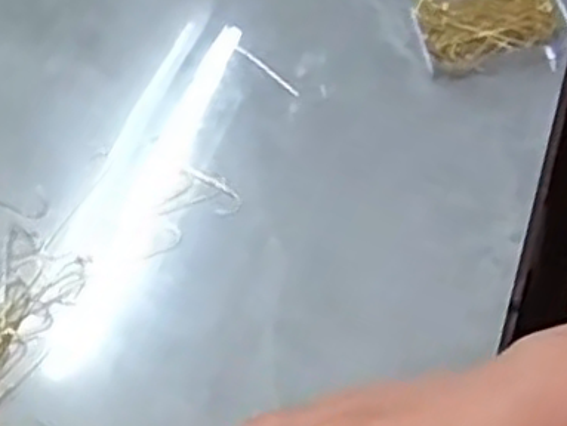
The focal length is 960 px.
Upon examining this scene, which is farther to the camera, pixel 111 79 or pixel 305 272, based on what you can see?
pixel 111 79

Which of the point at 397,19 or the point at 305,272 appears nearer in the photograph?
the point at 305,272

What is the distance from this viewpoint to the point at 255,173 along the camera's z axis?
484mm

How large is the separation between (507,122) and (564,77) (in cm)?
3.7

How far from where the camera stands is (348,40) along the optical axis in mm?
526

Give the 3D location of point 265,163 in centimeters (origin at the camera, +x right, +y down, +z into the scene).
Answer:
(-0.9, -2.5, 48.8)

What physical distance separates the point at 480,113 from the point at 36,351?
0.246 metres

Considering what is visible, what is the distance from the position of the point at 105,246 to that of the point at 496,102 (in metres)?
0.211

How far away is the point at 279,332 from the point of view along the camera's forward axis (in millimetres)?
440

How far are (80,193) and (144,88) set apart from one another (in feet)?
0.219

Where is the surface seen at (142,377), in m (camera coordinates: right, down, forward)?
(-0.061, 0.072, 0.428)

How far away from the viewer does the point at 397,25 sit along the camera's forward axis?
0.526 meters

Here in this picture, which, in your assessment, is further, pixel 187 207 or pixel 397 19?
pixel 397 19

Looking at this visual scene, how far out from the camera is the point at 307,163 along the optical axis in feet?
1.590

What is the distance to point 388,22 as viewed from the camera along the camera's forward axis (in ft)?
1.733

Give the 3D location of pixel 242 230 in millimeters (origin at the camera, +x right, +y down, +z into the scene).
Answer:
(-20, 8, 466)

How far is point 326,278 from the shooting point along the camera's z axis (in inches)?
17.74

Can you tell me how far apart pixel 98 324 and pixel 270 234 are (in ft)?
0.294

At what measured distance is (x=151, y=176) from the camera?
48.5 cm

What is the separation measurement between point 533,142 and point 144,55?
0.692ft

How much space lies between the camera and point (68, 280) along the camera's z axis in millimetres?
457
